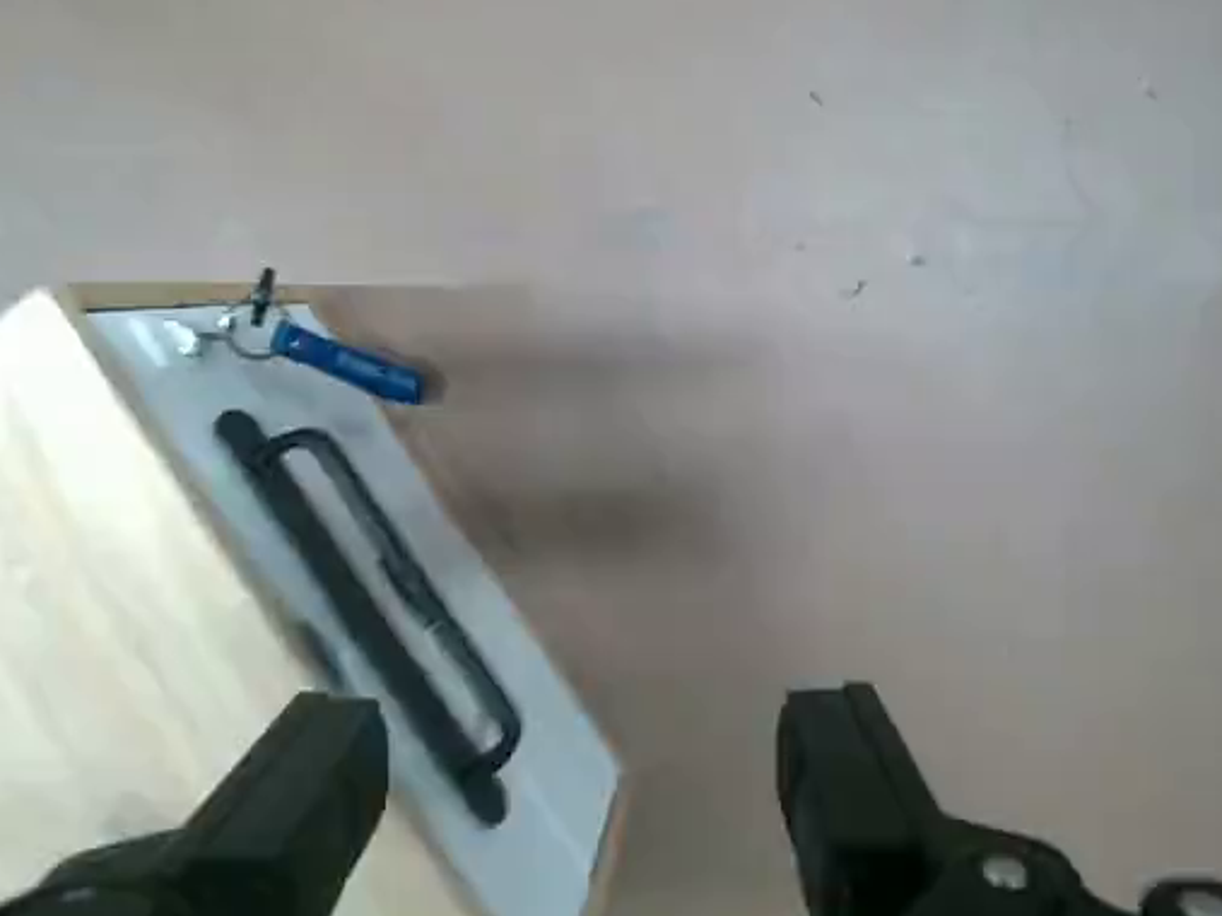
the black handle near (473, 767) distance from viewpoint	38.6 cm
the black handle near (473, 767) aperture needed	3.9 cm
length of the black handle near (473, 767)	16.6 cm
